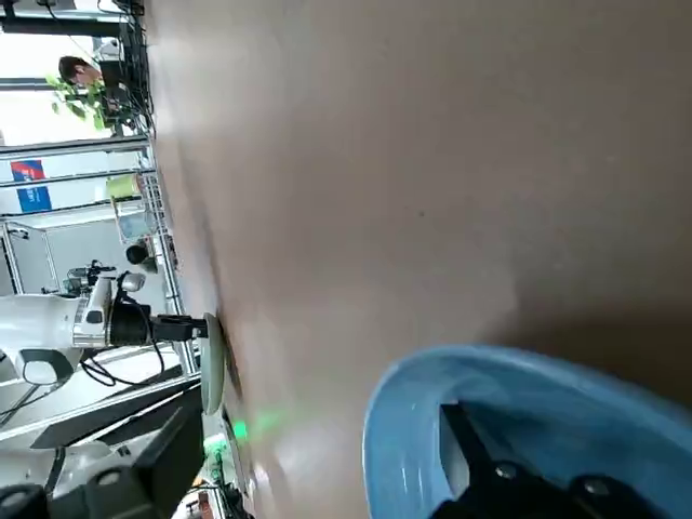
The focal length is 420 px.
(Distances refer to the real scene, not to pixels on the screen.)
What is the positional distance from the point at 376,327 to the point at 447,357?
0.223 ft

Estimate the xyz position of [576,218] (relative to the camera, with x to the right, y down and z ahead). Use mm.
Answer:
(52, -10, 95)

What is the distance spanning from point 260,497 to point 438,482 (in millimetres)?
786

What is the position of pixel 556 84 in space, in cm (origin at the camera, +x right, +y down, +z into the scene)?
(4.6, -3.9, 9.2)

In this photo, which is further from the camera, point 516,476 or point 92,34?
point 92,34

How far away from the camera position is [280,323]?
36.6cm

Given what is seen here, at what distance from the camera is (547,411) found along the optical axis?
0.12 meters

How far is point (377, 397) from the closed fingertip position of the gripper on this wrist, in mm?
24

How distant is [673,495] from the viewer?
0.09 meters

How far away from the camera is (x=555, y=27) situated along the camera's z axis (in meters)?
0.09

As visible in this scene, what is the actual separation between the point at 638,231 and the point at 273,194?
0.829 ft

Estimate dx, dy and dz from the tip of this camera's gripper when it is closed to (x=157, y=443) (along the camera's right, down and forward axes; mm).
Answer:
(-44, -5, -42)

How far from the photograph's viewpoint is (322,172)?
21.7 cm

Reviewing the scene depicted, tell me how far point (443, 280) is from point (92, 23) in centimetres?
152.6

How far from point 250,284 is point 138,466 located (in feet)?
1.14

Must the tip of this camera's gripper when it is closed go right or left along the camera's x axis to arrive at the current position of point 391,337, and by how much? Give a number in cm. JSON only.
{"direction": "right", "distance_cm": 2.8}

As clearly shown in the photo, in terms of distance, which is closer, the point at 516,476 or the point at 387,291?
the point at 516,476

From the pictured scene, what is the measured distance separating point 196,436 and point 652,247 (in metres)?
0.13

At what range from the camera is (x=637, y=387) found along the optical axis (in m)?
0.09

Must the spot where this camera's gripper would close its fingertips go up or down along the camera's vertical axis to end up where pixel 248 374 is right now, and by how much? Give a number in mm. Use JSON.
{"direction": "down", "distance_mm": 110}

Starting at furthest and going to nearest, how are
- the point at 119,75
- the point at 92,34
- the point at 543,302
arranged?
the point at 119,75 > the point at 92,34 > the point at 543,302

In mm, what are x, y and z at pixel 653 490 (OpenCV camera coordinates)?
(72, 54, 97)

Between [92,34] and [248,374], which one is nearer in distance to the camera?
[248,374]

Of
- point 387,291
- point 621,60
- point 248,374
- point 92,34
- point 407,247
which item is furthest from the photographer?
point 92,34

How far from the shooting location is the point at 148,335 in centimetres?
66.0

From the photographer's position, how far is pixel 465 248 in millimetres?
131

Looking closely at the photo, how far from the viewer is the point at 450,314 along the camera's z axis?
14.5 centimetres
